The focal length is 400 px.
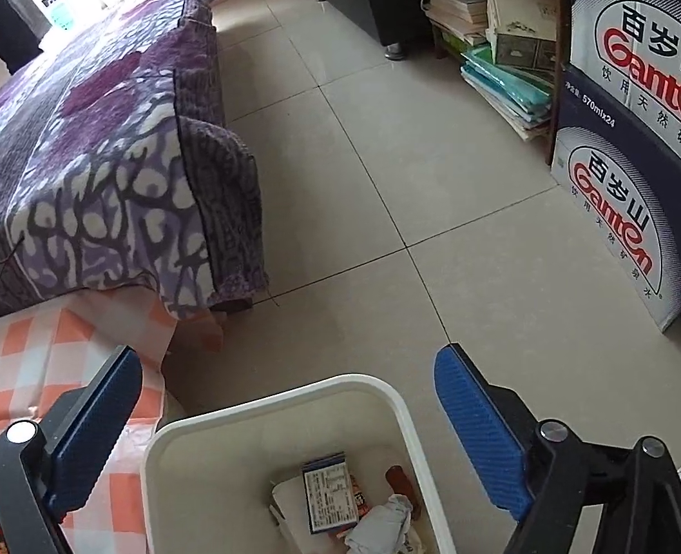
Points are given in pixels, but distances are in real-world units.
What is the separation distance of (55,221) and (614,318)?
0.795 metres

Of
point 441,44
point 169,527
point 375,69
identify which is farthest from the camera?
point 375,69

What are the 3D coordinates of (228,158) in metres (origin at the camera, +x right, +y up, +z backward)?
(-0.131, 0.139, -0.443)

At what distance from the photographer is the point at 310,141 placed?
2.861 feet

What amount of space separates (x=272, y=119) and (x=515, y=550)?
1036 millimetres

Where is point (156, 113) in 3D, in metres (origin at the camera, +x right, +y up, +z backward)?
(-0.223, 0.201, -0.422)

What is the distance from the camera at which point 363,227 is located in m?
0.706

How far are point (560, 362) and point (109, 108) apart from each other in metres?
0.744

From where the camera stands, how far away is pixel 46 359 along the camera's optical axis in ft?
1.207

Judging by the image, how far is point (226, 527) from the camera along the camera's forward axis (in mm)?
344

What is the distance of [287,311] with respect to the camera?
649mm

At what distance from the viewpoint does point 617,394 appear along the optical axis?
45.1 cm

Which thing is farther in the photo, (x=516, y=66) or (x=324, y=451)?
(x=516, y=66)

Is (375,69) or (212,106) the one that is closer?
(212,106)

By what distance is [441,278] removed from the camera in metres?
0.616

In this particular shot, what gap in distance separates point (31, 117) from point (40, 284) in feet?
1.450

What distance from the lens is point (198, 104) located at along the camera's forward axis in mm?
502
